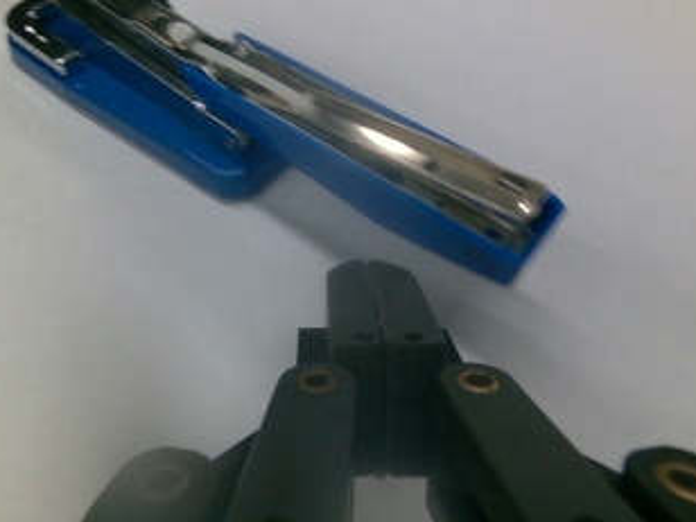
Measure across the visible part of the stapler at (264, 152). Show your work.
Real size: about 4.5 cm
Opposite edges: (241, 199), (307, 68)
Size in the image = sqrt((307 - 241)^2 + (199 - 68)^2) = 147 px
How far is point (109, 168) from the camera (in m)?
0.169
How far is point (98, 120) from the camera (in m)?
0.181
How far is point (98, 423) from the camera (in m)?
0.123
